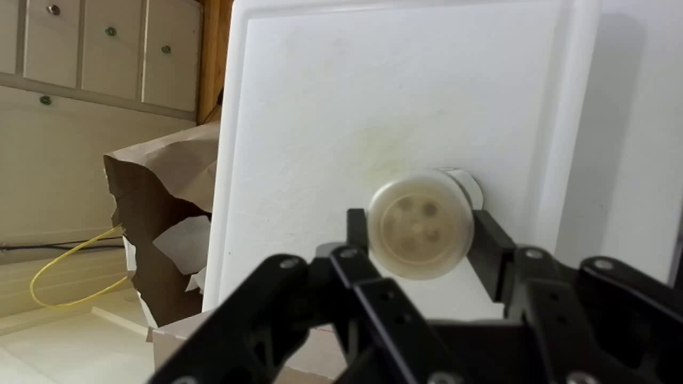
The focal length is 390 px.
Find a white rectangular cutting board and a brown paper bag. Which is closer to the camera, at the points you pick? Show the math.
White rectangular cutting board: pixel (382, 88), depth: about 28.7 cm
Brown paper bag: pixel (162, 169), depth: about 52.2 cm
Comparison: 28.7 < 52.2
Closer: white rectangular cutting board
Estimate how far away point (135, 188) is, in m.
0.575
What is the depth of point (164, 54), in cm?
161.3
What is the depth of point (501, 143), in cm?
24.9
